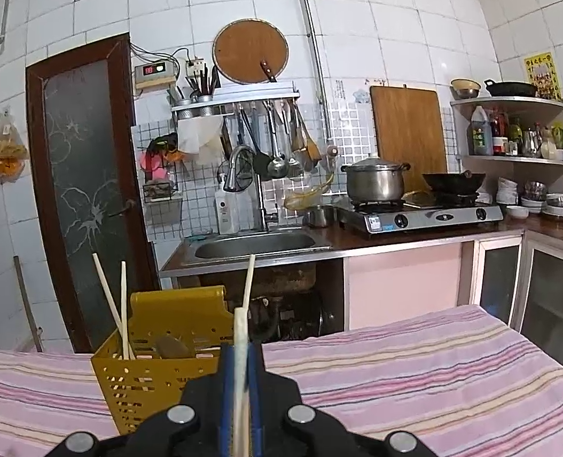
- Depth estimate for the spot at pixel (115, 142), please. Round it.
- 147 centimeters.
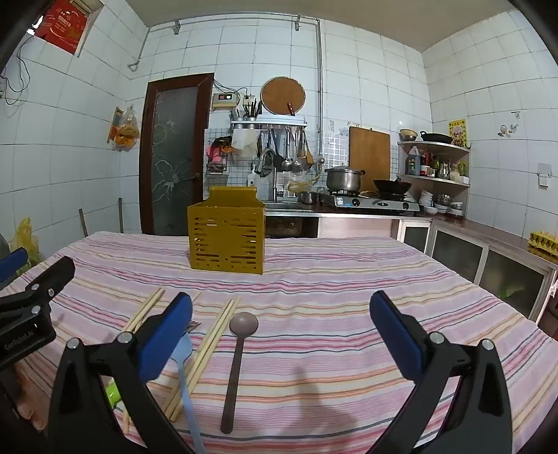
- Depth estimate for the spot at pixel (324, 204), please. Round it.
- 154 centimeters.
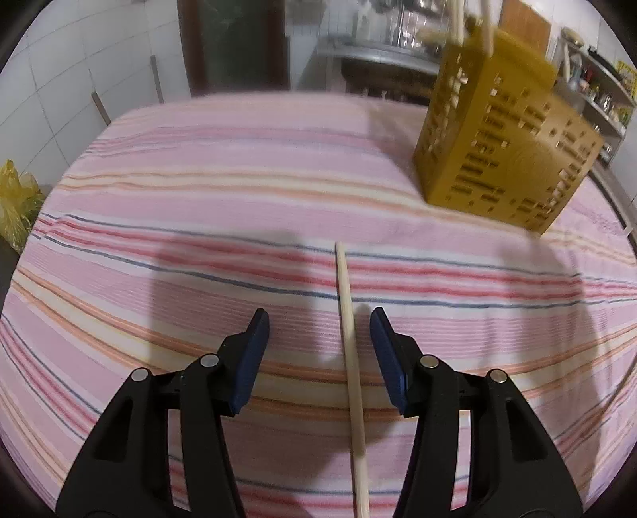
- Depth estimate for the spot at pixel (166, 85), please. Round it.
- 110 centimeters.
